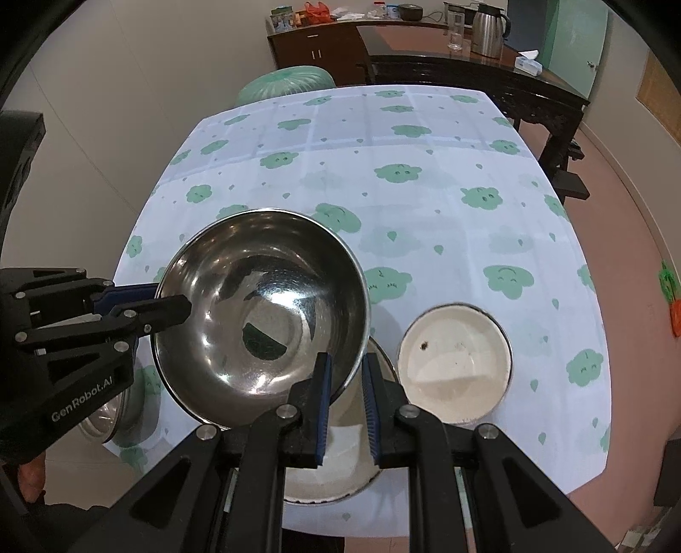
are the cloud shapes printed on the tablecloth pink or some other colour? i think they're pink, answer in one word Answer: green
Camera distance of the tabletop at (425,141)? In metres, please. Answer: about 0.369m
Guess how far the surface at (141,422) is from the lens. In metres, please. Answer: about 0.241m
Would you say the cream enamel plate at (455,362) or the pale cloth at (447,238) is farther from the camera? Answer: the pale cloth
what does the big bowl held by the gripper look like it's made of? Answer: it looks like it's made of shiny stainless steel.
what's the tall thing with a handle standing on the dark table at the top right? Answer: a metal thermos jug
